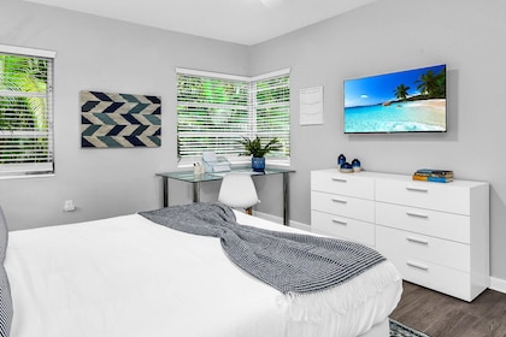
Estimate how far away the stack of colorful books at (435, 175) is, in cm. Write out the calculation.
Opposite edges: (412, 174), (453, 177)
Real size ≈ 33.2 cm
Apparent size = sqrt((453 - 412)^2 + (177 - 174)^2) = 41 px
Focal length ≈ 370 px
Depth = focal length * real size / apparent size = 370 * 33.2 / 41 = 299.6 cm
